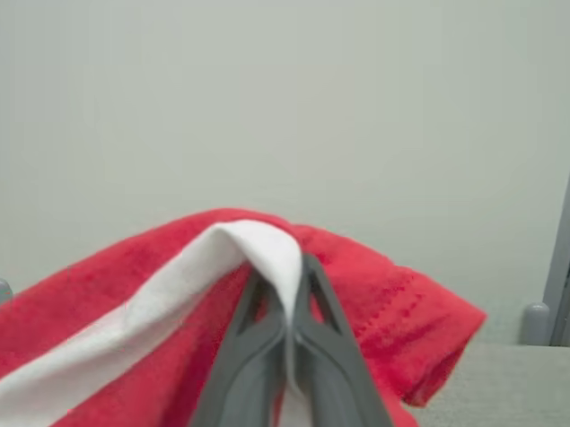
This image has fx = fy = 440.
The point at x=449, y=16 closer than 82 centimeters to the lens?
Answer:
Yes.
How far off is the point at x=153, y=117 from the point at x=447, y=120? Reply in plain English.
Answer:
Measured in 3D, the distance from the point at x=447, y=120 to the point at x=153, y=117 is 43.2 centimeters.
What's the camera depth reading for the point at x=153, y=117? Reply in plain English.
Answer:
Along the camera's viewing axis, the point at x=153, y=117 is 68.3 centimeters out.
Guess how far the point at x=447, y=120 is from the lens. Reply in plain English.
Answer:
Seen from the camera, the point at x=447, y=120 lies at a depth of 61.5 centimeters.
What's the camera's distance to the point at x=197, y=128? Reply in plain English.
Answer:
The point at x=197, y=128 sits 67.8 centimeters from the camera.
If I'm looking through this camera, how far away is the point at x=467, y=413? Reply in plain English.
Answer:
From the lens, the point at x=467, y=413 is about 31.1 centimeters away.
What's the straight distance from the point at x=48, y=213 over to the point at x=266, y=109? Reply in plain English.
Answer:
Measured point to point, the point at x=48, y=213 and the point at x=266, y=109 are 42.7 centimeters apart.
